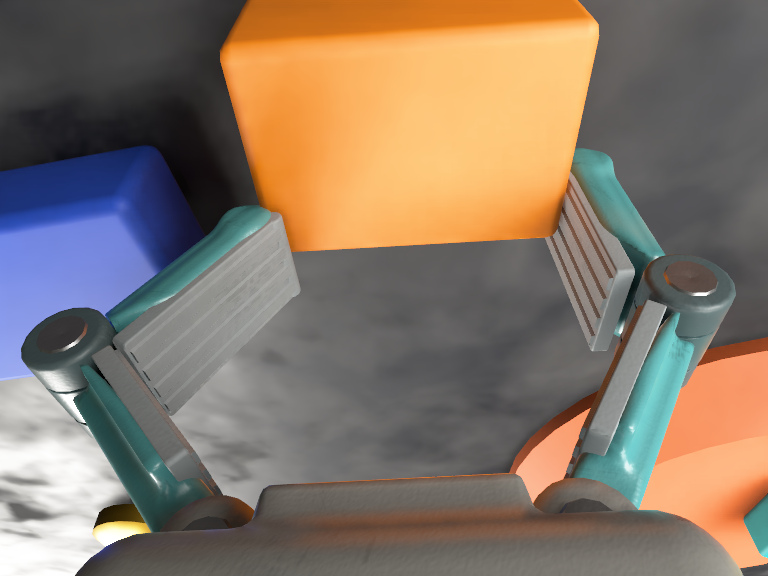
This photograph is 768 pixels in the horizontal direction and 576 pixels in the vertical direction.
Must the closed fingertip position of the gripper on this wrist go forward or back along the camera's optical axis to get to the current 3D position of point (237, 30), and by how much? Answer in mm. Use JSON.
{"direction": "back", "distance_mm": 35}

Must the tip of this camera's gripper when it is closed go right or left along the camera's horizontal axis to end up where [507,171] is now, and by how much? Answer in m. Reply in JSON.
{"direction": "right", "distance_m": 0.026}

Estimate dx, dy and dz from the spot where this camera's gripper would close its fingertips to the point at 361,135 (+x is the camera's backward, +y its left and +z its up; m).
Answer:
(0.028, 0.005, 0.012)

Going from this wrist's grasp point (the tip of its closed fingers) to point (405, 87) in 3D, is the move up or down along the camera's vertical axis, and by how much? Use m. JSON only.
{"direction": "up", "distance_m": 0.019}

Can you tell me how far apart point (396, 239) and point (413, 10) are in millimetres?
48

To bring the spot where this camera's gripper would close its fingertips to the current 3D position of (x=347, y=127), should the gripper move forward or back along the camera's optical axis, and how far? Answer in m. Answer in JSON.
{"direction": "back", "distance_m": 0.030}

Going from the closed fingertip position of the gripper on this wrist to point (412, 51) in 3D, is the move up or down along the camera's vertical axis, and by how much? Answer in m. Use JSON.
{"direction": "up", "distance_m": 0.024}

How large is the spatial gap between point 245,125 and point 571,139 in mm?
66

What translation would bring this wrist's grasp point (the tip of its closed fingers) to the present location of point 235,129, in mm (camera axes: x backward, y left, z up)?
(-9, 41, 25)

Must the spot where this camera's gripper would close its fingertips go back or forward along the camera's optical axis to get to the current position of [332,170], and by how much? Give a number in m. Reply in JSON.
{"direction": "back", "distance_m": 0.023}

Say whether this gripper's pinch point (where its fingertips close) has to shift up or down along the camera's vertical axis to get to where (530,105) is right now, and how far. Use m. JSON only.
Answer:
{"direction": "up", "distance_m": 0.017}

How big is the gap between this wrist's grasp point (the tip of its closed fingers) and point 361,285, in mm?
55

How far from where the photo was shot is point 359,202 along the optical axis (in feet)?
0.388

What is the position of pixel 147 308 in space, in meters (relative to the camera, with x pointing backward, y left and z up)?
(-0.100, 0.045, -0.004)

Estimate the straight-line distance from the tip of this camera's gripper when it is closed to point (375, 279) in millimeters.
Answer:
52

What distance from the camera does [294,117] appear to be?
10.4 cm

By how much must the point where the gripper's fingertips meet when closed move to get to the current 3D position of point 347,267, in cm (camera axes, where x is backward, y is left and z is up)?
(-4.5, 1.3, -1.1)

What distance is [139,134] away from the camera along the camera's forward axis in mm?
145

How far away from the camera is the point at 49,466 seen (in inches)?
10.80
